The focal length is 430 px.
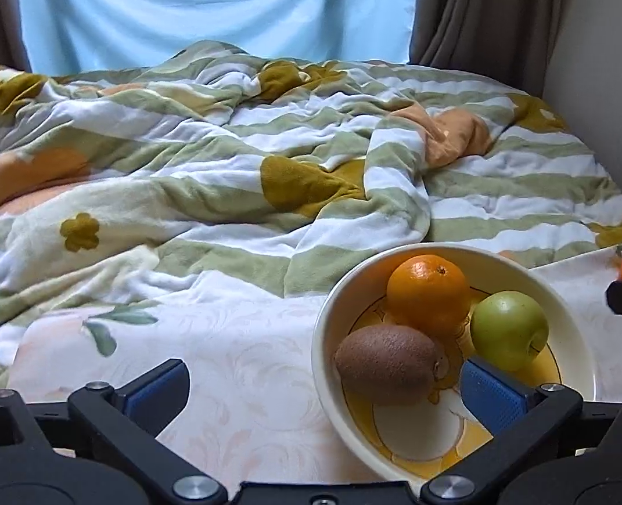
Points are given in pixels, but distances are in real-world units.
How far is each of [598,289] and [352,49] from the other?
49.54 inches

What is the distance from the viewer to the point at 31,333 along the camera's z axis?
0.29 m

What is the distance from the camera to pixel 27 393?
0.25m

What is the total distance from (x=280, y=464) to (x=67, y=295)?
0.47 meters

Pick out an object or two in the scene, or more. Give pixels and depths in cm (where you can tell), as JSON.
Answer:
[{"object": "orange", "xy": [428, 293], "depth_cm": 27.2}, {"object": "green apple", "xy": [510, 331], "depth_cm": 24.9}, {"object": "bowl", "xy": [452, 466]}, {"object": "striped blanket", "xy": [208, 184], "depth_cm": 66.5}, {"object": "kiwi", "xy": [391, 365], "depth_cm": 23.9}, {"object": "floral cloth", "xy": [254, 359], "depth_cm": 28.7}]

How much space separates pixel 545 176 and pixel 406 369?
0.71 metres

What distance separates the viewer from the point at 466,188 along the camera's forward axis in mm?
762

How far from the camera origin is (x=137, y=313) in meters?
0.32

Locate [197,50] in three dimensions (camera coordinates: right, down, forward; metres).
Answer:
(-0.318, -0.565, 1.088)

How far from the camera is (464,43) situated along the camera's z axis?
47.26 inches

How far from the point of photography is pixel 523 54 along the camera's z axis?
1.19 meters

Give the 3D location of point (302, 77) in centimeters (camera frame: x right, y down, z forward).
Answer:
(-2.4, -43.8, 102.4)

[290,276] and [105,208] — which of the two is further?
[105,208]

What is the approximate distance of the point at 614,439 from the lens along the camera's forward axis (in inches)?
2.53

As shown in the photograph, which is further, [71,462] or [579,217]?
[579,217]

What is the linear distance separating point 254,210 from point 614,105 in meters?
0.97

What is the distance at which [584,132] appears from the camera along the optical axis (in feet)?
3.40

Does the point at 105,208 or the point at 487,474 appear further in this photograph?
the point at 105,208
